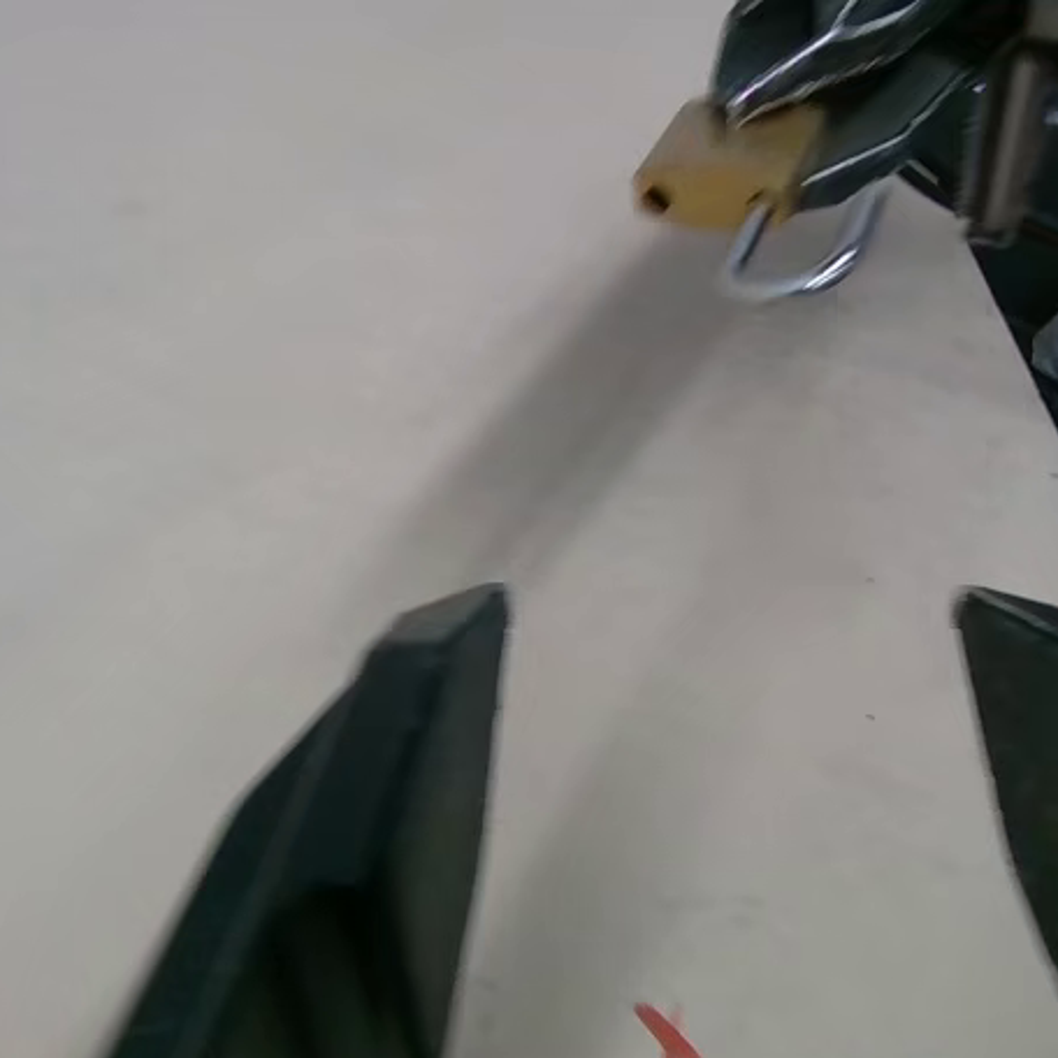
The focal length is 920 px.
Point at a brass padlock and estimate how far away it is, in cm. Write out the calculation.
Pixel: (711, 172)
Edges: (644, 162), (804, 169)
Size in the image = √((804 − 644)² + (169 − 162)²) = 160 px
True size ≈ 2.3 cm
Depth = focal length × true size / size in the image = 920 × 2.3 / 160 = 13.2 cm
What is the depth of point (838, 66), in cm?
13.4
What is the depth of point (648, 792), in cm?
19.8
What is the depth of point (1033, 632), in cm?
8.6
